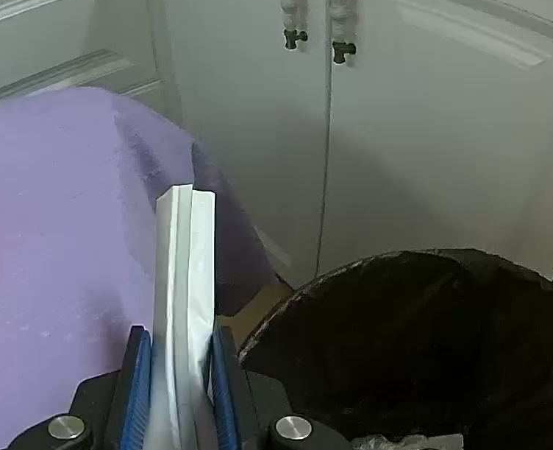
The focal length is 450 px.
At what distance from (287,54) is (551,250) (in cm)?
39.7

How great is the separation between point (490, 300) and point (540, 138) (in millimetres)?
168

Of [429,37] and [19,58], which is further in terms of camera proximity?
[19,58]

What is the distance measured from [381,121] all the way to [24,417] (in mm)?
469

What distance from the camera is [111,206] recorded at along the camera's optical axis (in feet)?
0.720

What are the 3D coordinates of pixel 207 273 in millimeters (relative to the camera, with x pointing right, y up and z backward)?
(-20, -14, -128)

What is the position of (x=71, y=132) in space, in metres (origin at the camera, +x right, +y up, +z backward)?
(-0.135, 0.063, -0.277)

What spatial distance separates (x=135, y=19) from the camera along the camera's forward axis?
0.725 meters

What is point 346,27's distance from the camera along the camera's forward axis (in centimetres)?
46.6

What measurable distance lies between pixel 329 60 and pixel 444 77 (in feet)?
0.522

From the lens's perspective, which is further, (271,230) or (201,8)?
(271,230)

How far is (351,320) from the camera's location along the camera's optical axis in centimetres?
29.8

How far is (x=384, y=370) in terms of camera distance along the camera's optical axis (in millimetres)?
332

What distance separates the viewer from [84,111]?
0.300 meters

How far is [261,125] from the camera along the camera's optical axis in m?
0.693

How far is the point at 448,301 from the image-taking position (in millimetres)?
304

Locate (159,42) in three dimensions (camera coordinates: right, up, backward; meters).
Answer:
(-0.208, 0.343, -0.779)

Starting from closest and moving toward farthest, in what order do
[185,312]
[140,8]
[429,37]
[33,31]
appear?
1. [185,312]
2. [429,37]
3. [33,31]
4. [140,8]

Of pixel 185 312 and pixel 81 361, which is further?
pixel 81 361

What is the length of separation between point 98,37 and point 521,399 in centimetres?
78.1

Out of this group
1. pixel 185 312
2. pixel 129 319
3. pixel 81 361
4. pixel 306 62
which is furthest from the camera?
pixel 306 62

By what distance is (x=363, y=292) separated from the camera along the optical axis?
0.293 meters

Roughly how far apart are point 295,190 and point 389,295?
16.42 inches
